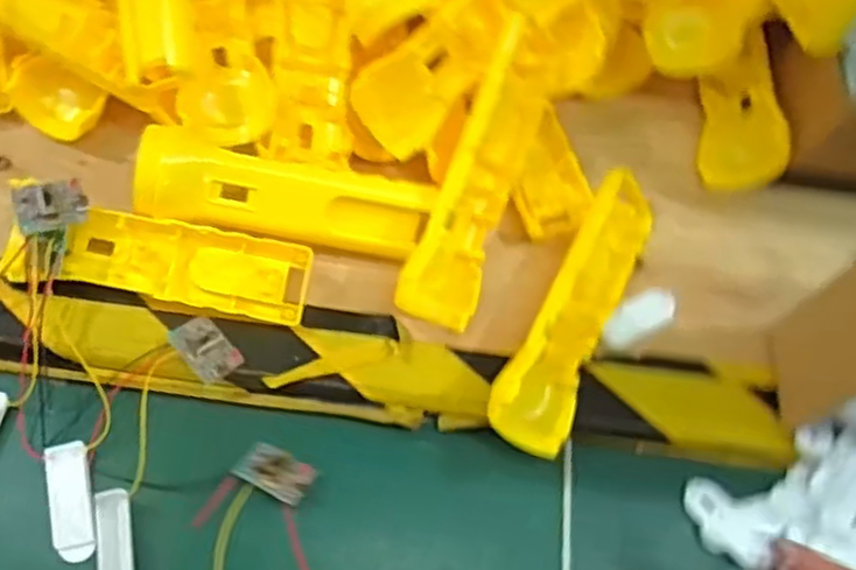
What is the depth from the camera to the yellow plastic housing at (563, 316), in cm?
42.1
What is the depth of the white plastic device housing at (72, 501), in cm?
39.4
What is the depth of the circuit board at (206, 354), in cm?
40.9
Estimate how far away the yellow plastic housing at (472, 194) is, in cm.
41.4
